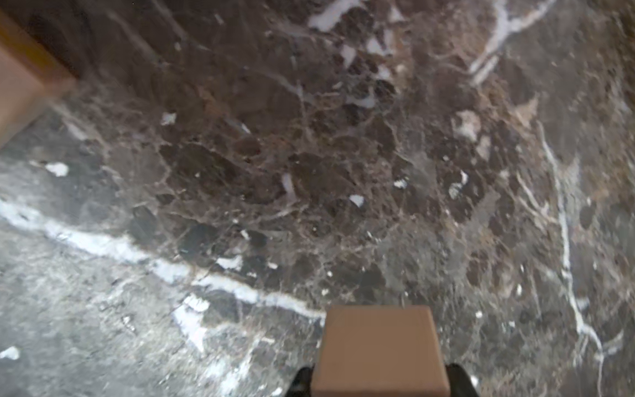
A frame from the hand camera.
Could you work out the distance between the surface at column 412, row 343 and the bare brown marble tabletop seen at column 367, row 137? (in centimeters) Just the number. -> 8
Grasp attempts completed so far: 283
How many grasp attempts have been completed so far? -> 283 grasp attempts
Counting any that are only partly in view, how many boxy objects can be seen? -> Two boxy objects
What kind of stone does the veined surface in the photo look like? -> Marble
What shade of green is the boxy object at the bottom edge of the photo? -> The boxy object at the bottom edge is not green; it is brown.
